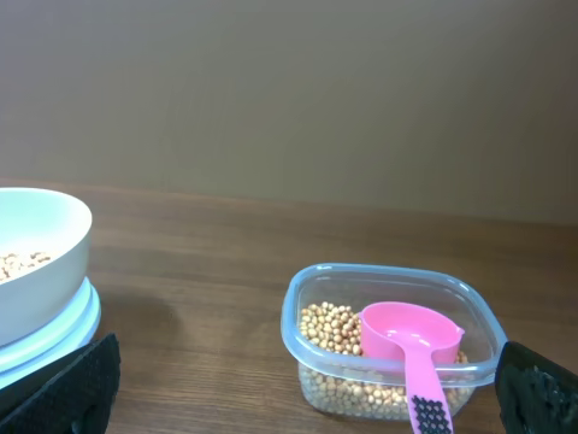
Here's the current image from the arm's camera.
Question: From this vantage point, how far off is the container at pixel (x=343, y=392)? [centimetres]
Answer: 26.7 cm

Question: Estimate the true distance between the container at pixel (x=343, y=392) and the bowl at pixel (x=0, y=261). [centimetres]
Answer: 30.6 cm

Question: Judging from the image, how far is the spot at (x=292, y=111) from the spot at (x=131, y=236)? [centimetres]
Answer: 28.3 cm

Question: Please verify whether the lens is less than 83 cm from the bowl at pixel (x=0, y=261).
Answer: yes

Question: Is the distance from the camera to the spot at (x=576, y=363) smaller than the distance from the camera to the spot at (x=9, y=377)?
Answer: no

Question: What's the depth to the spot at (x=292, y=111)? [centimetres]
Answer: 58.0 cm

Question: From where this photo was taken, how far away is the spot at (x=405, y=245)? [centimetres]
Answer: 53.4 cm

